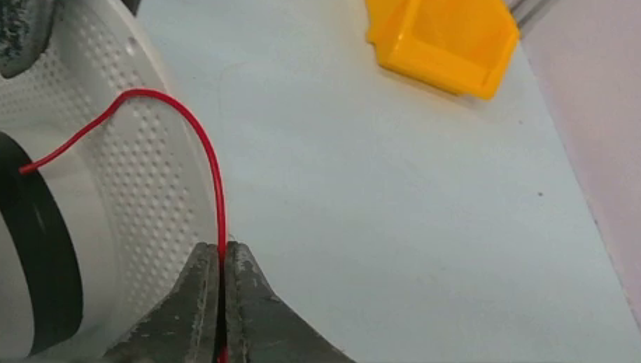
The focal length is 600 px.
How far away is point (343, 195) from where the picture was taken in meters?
0.465

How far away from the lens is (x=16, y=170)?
0.561 ft

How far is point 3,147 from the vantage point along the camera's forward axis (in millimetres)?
175

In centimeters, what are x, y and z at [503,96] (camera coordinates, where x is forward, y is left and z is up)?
(69.1, -19.4, 9.2)

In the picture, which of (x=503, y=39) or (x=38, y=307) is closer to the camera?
(x=38, y=307)

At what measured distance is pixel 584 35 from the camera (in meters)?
0.742

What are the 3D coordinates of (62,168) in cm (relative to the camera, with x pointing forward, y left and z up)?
(17.6, 8.0, 0.4)

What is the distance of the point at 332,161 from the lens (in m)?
0.480

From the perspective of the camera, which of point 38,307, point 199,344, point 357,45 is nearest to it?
point 199,344

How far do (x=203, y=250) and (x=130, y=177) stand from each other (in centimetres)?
4.9

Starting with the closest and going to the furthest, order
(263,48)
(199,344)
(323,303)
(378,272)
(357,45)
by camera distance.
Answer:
(199,344) → (323,303) → (378,272) → (263,48) → (357,45)

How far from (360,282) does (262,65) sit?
20.1cm

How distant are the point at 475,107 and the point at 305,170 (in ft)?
0.844

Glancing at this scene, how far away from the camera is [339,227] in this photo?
443 mm

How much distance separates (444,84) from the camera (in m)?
0.598

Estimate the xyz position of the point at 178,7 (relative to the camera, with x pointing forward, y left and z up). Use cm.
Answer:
(49.0, 11.9, 14.5)

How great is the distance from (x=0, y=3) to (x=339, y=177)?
34.4cm

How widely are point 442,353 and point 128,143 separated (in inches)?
12.66

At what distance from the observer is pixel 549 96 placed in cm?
76.2

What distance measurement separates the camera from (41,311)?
0.167m

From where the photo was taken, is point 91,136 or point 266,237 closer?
point 91,136

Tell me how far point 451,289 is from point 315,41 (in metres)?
0.253
